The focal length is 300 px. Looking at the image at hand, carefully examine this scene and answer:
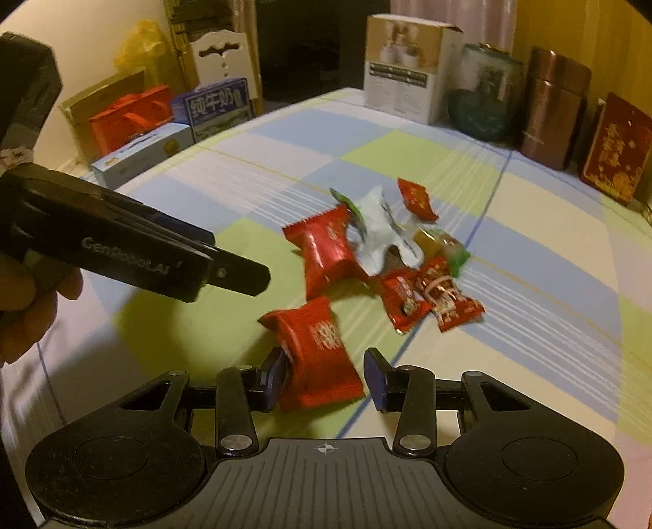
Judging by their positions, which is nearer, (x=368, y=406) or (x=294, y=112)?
(x=368, y=406)

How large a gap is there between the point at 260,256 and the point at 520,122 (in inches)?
18.73

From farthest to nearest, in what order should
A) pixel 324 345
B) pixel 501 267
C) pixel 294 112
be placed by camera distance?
1. pixel 294 112
2. pixel 501 267
3. pixel 324 345

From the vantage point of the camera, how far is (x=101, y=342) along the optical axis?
0.168m

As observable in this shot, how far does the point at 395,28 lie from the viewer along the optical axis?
0.355 m

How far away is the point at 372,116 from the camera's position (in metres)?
0.463

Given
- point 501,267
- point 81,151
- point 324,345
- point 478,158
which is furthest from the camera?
point 81,151

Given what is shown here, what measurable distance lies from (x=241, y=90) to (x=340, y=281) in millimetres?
847

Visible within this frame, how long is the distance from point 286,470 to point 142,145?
86.1 centimetres

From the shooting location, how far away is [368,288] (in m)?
0.205

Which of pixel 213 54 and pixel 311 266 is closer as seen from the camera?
pixel 311 266

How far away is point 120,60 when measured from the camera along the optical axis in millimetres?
1042

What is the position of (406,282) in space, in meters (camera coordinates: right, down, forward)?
(0.050, 0.001, 0.186)

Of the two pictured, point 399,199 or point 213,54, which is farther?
point 213,54

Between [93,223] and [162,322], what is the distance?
12.5cm

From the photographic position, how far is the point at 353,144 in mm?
372

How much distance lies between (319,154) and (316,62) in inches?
21.28

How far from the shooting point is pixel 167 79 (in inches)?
51.47

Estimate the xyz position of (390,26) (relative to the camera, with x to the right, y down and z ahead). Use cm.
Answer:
(10.5, -41.3, 35.7)

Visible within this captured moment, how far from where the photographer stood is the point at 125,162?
60.4 cm

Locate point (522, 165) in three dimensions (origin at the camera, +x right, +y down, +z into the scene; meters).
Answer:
(0.296, -0.174, 0.367)

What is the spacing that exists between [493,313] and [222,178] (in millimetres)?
294

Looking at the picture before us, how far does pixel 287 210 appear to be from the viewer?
266 millimetres
